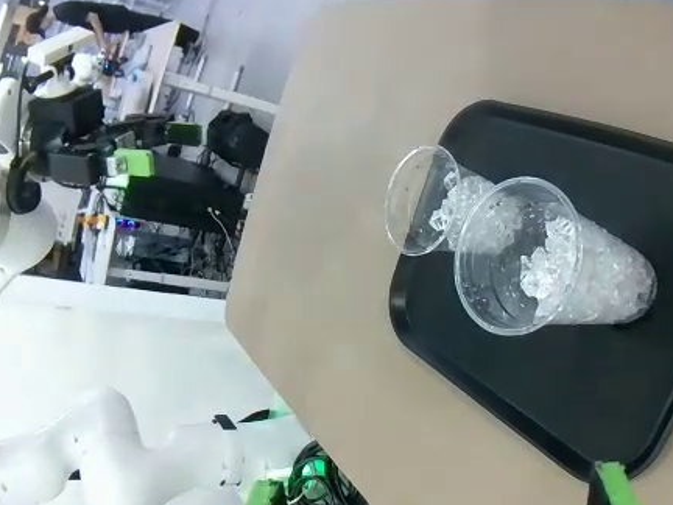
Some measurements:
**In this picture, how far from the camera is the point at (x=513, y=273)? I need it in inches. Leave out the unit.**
13.9

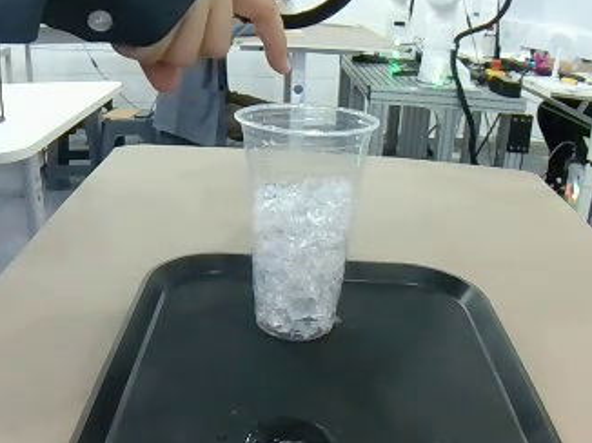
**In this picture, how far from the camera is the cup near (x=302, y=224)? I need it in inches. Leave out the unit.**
16.0

